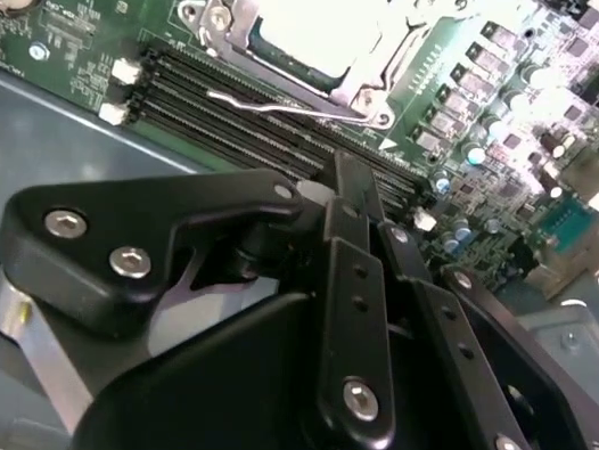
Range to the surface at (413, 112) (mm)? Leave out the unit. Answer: 202
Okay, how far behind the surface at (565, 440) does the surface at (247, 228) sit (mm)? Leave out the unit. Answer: 24
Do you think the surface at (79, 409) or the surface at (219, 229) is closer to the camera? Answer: surface at (79, 409)
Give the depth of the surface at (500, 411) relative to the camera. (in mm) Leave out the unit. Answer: 75
